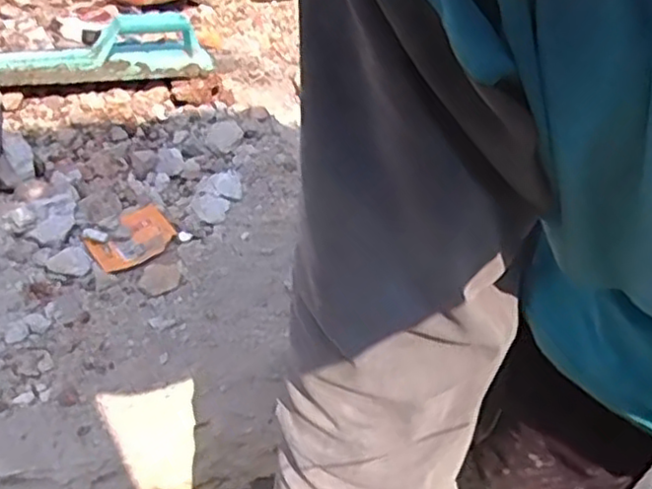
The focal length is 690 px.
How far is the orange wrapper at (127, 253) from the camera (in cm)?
68.8
